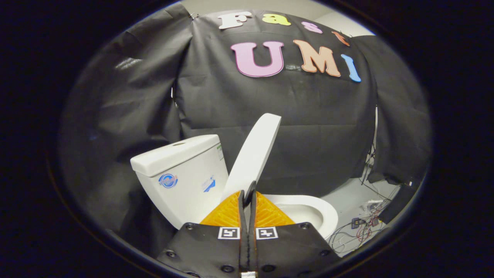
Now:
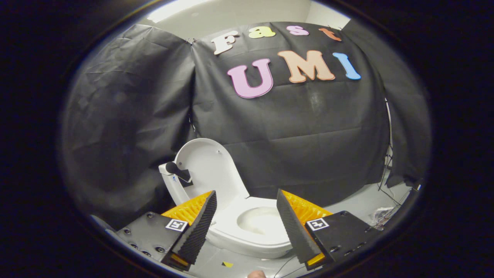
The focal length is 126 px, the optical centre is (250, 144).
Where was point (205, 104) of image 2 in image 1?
[195, 77]
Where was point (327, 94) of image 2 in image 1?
[332, 89]
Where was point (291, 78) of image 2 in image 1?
[303, 66]
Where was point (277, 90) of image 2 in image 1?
[285, 75]
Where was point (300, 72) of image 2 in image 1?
[312, 63]
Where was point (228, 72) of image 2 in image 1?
[232, 47]
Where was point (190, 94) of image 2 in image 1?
[179, 65]
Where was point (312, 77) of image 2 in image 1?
[321, 70]
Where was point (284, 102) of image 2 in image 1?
[292, 88]
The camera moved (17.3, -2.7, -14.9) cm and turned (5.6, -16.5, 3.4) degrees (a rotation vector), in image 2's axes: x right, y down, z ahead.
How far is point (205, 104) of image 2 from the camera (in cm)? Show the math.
Same point in image 1: (195, 77)
Lens distortion: too large to triangulate
Estimated depth ≈ 84.2 cm
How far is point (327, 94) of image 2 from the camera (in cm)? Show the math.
Same point in image 1: (332, 89)
Lens distortion: too large to triangulate
Estimated depth ≈ 61.6 cm
